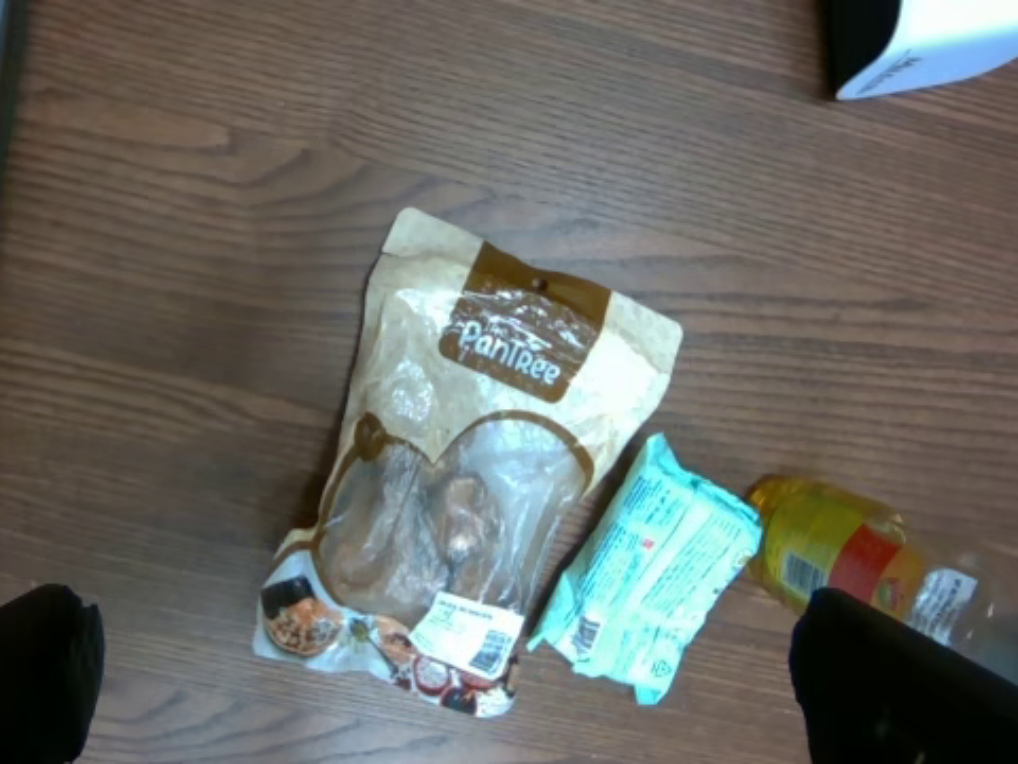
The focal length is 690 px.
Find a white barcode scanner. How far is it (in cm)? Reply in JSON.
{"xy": [908, 43], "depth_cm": 29.3}
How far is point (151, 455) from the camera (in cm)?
34.4
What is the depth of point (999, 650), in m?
0.23
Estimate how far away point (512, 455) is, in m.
0.34
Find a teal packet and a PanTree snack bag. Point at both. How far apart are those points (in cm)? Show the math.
Teal packet: at (671, 544), depth: about 33.6 cm
PanTree snack bag: at (516, 361), depth: about 33.2 cm
Difference across the image: about 11.7 cm
Depth difference = 33.6 - 33.2 = 0.4 cm
Total distance = sqrt(difference across the image^2 + depth difference^2) = sqrt(11.7^2 + 0.4^2) = 11.7 cm
